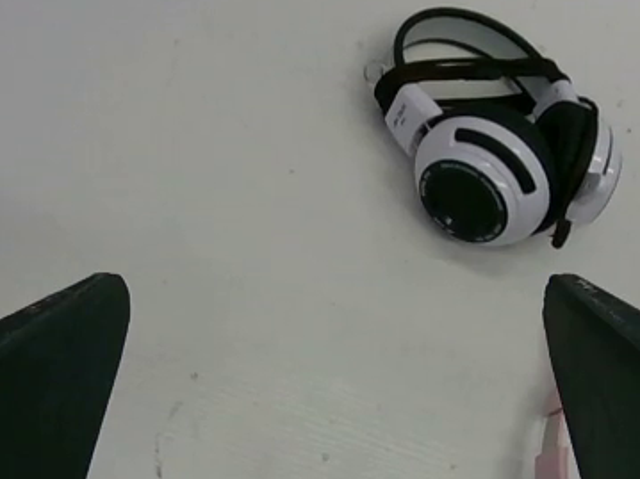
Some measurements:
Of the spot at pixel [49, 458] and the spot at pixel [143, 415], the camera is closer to the spot at pixel [49, 458].
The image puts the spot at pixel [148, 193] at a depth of 448 mm.
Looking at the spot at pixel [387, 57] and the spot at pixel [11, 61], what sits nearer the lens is the spot at pixel [11, 61].
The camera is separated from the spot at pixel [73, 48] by 466 mm.
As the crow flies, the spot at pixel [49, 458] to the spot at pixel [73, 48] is 403 mm.
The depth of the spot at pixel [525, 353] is 491 mm.
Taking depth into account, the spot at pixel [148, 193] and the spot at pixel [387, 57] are 218 mm apart.
